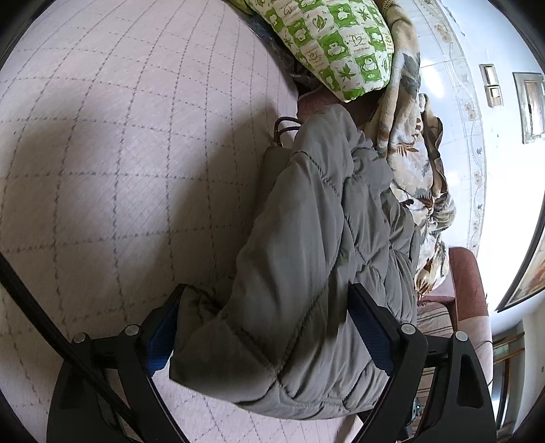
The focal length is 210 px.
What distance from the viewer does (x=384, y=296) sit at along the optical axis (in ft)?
0.469

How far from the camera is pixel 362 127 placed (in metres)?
0.361

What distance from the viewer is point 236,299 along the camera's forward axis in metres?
0.077

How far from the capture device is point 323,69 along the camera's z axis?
9.92 inches

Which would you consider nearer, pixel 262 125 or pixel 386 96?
pixel 262 125

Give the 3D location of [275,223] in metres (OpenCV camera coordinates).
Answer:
(0.002, -0.002, 0.088)

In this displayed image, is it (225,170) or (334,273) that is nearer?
(334,273)

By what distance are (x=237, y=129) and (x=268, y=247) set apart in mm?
155

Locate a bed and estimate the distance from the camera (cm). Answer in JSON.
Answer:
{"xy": [136, 170], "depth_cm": 10.0}

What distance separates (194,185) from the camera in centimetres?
13.6

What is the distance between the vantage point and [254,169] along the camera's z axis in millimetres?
201

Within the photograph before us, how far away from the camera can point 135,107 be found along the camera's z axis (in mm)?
100

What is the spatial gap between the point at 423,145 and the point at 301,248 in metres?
0.564

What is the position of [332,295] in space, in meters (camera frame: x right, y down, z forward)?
(0.031, 0.035, 0.099)

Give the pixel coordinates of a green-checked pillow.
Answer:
(341,44)

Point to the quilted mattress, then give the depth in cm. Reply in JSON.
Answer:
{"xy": [119, 153], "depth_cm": 9.1}

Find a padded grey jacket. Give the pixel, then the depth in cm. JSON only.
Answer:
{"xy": [317, 256], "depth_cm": 9.6}

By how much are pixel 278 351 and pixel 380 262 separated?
0.110 meters

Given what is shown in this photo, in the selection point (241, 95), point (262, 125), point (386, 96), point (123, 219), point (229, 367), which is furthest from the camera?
point (386, 96)

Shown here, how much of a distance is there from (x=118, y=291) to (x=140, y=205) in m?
0.049

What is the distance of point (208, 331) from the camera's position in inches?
2.96
